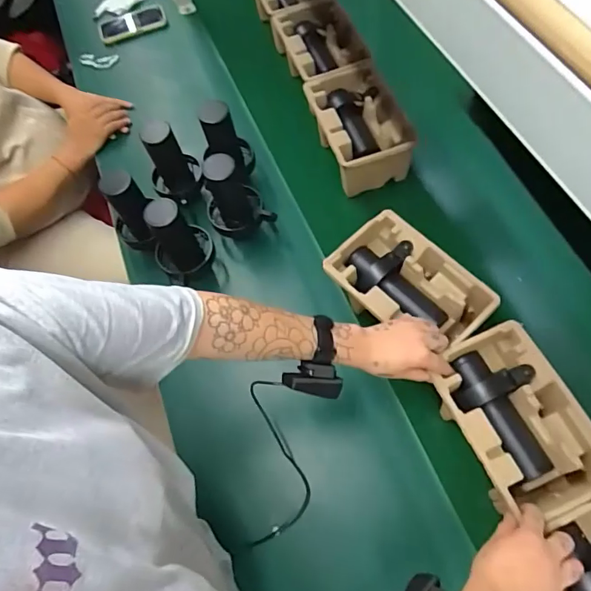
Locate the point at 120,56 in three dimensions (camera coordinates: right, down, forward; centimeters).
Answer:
(-41.1, -56.3, 107.7)

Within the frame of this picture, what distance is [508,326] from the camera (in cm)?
62.9

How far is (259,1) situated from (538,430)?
0.969 meters

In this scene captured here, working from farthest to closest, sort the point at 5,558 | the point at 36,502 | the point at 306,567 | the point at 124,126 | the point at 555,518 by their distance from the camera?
the point at 124,126
the point at 306,567
the point at 555,518
the point at 36,502
the point at 5,558

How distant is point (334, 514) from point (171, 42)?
1.050m

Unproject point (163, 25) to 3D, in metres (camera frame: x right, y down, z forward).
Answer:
(-0.314, -0.645, 1.093)

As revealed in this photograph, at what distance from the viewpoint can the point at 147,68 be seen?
41.36 inches

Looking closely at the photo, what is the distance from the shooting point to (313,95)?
0.847m

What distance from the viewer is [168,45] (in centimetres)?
106.3

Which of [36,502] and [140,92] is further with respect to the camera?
[140,92]

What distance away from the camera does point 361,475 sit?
0.650m

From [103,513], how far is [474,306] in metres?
0.569

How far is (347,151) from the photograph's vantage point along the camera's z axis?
0.788 meters

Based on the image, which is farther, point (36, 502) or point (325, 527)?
point (325, 527)

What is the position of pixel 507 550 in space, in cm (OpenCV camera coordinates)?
(21.7, 26.1, 46.8)

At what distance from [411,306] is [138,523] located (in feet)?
1.669

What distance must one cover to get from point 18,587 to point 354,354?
42.1 centimetres

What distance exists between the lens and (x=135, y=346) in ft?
1.274

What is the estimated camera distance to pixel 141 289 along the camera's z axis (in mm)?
417

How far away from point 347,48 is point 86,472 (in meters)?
0.907

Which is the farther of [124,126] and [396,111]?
[124,126]

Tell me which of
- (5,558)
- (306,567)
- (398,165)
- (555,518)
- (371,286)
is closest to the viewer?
(5,558)

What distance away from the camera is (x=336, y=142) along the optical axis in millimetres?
804
